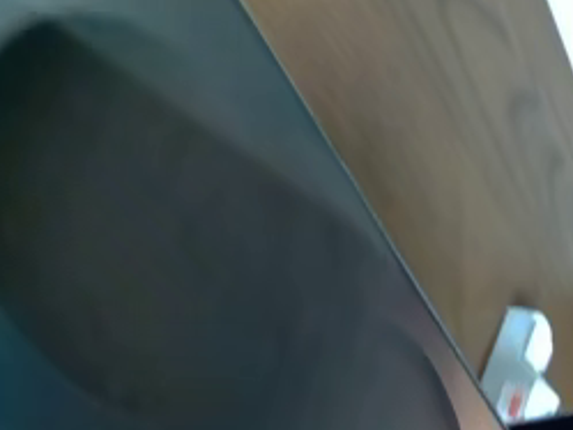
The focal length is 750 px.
| sensor-to-pixel x=256, y=72 distance | 10 centimetres |
| depth gap pixel x=523, y=5 vs pixel x=226, y=309 | 46 centimetres |
| pixel x=132, y=237 z-depth | 8 centimetres |
| sensor-to-pixel x=544, y=178 distance | 61 centimetres |
| pixel x=272, y=194 distance from viewpoint | 10 centimetres |
